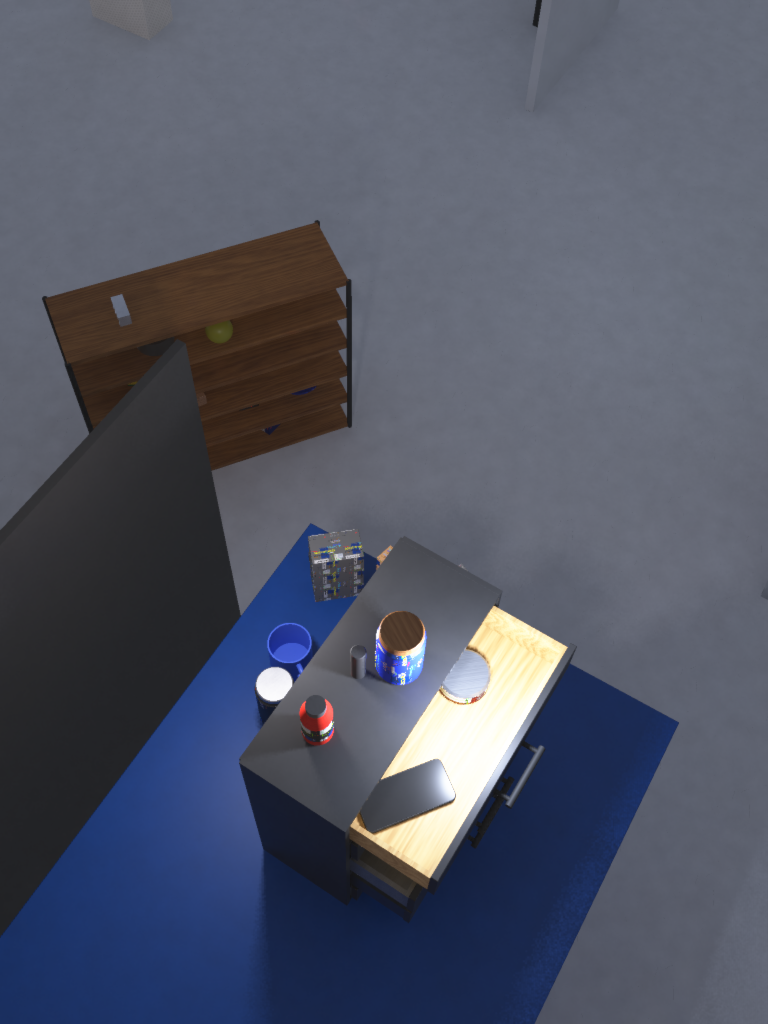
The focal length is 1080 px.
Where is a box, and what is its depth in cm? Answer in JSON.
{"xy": [336, 565], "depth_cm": 214.0}
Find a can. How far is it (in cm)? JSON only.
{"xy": [467, 679], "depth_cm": 170.9}
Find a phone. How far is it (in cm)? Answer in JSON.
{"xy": [407, 795], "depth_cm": 163.7}
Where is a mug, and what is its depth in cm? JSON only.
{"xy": [290, 648], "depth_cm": 220.0}
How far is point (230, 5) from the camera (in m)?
4.672
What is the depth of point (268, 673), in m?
2.013
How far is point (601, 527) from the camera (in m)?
3.345
